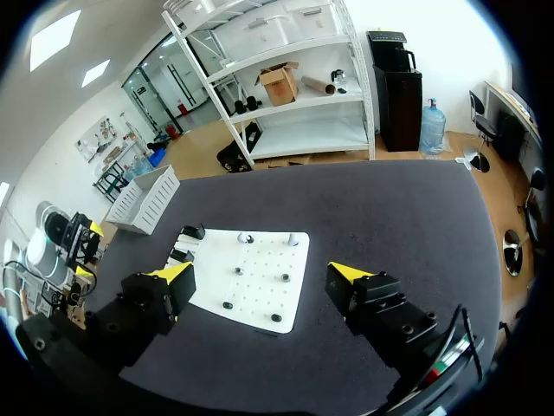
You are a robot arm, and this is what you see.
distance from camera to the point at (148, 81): 2.786 metres
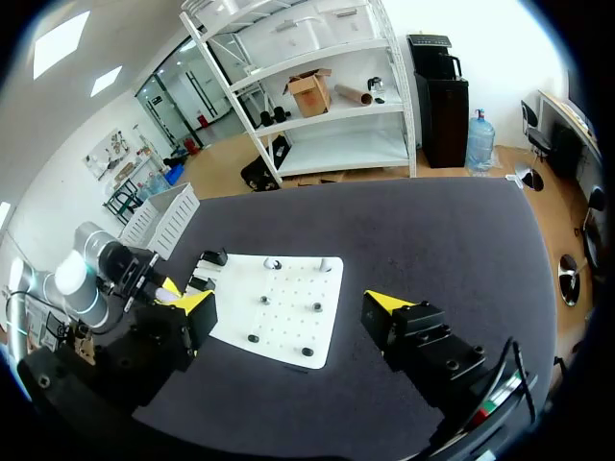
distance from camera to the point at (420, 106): 1.165 metres
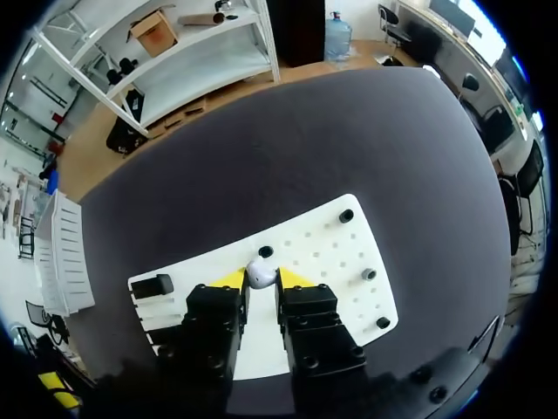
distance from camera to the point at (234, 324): 0.065 metres
